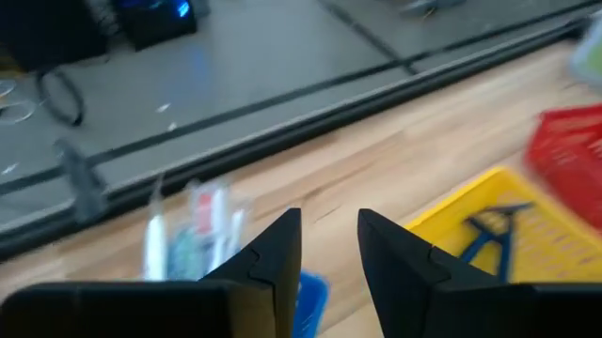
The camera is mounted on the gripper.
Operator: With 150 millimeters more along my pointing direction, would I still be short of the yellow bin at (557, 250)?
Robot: nope
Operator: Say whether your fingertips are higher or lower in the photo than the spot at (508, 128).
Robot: lower
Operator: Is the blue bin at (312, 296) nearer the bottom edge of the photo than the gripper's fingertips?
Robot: yep
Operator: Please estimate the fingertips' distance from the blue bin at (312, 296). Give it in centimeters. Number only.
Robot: 11.0
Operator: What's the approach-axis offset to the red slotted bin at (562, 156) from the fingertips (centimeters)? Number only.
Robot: 18.8
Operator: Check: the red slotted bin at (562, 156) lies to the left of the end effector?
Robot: nope
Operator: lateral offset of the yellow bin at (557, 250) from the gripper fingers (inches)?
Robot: 7.8 to the right
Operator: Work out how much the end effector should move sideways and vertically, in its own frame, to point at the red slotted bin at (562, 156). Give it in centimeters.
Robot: 24.5 to the right, then 3.1 down
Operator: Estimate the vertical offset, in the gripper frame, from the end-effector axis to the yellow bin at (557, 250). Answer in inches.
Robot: 3.5 down
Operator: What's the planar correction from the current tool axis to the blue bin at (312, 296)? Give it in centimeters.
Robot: 0.4 to the left, then 9.0 down
